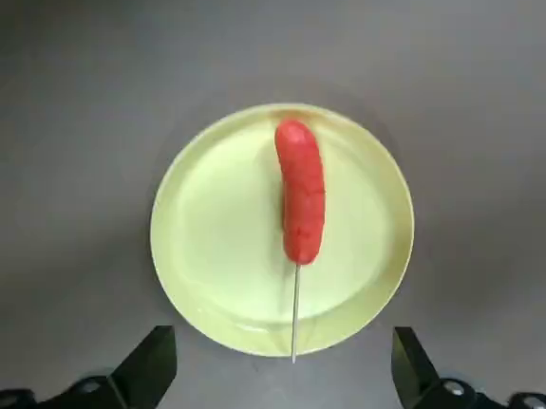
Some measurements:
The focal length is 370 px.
Question: Which do you think is wider in real life, the yellow plate at column 217, row 269 or the sausage?
Answer: The yellow plate.

Question: To bring the sausage to the yellow plate at column 217, row 269, is the motion to the right or to the left in the image?
Answer: Left.

Question: Considering only the vertical axis of the image, is the yellow plate at column 217, row 269 down or up from the sausage?
Answer: Down.

